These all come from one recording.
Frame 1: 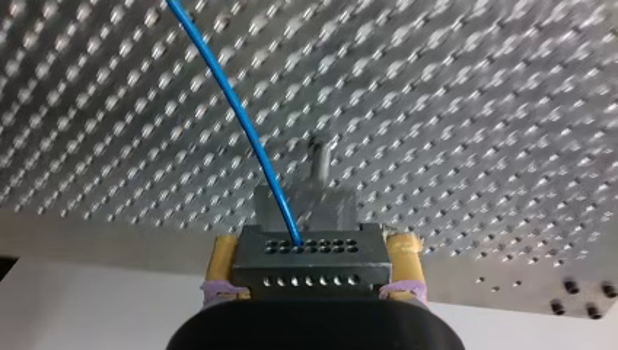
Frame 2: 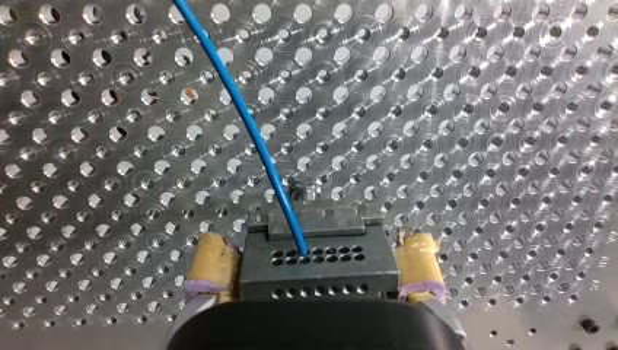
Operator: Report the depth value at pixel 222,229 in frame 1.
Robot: Along the camera's viewing axis, pixel 222,229 in frame 1 is 35.6 cm out.
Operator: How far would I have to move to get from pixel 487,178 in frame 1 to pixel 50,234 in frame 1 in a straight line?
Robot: The Euclidean distance from pixel 487,178 in frame 1 to pixel 50,234 in frame 1 measures 35.9 cm.
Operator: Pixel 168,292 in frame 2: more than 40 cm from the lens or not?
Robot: no
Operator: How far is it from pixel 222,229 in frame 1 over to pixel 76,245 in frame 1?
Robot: Pixel 222,229 in frame 1 and pixel 76,245 in frame 1 sit about 13.9 cm from each other.
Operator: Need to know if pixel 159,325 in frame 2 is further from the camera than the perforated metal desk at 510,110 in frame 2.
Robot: yes
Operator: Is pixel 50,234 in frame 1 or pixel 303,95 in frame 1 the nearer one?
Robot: Between pixel 50,234 in frame 1 and pixel 303,95 in frame 1, the lens is nearest to pixel 303,95 in frame 1.
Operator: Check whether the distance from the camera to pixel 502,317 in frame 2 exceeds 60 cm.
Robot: no
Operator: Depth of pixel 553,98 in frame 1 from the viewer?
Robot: The picture puts pixel 553,98 in frame 1 at a depth of 25.9 cm.
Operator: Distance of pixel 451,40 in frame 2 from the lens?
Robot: The picture puts pixel 451,40 in frame 2 at a depth of 22.5 cm.
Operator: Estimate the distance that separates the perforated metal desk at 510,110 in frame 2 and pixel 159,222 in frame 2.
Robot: A straight line from the perforated metal desk at 510,110 in frame 2 to pixel 159,222 in frame 2 would be 21.2 cm long.
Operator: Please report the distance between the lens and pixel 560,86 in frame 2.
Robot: The camera sees pixel 560,86 in frame 2 at a depth of 24.1 cm.
